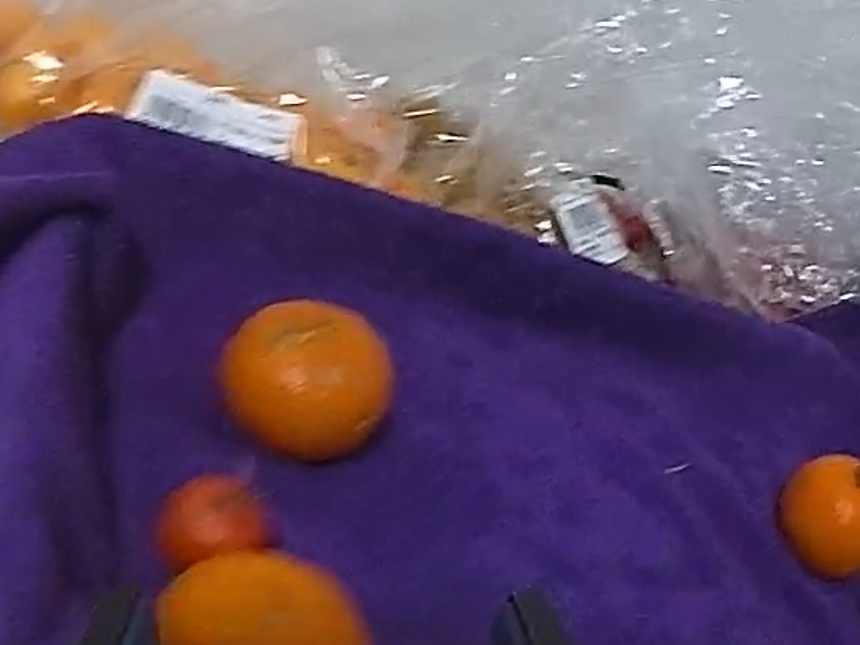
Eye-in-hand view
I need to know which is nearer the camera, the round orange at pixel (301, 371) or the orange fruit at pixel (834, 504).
The round orange is closer.
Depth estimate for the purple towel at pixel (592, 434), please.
It's about 30.4 cm away.
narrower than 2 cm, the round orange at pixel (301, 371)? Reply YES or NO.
NO
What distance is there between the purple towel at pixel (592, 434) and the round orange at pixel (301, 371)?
It's about 12.4 cm.
